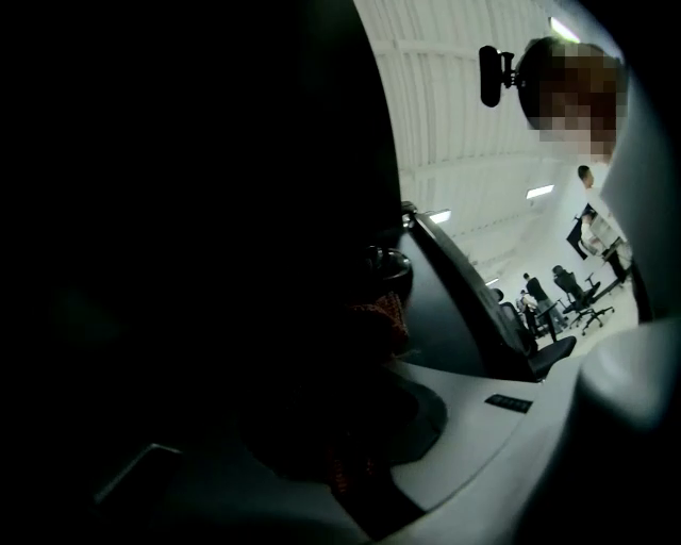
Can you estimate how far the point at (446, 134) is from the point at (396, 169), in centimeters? 237.8 centimeters.
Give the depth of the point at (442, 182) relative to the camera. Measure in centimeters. 191.8 centimeters.
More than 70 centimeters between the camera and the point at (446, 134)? Yes.
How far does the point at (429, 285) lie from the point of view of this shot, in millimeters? 148 millimeters.
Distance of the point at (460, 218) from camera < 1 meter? No.
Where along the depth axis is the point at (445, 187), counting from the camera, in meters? 1.989 meters.
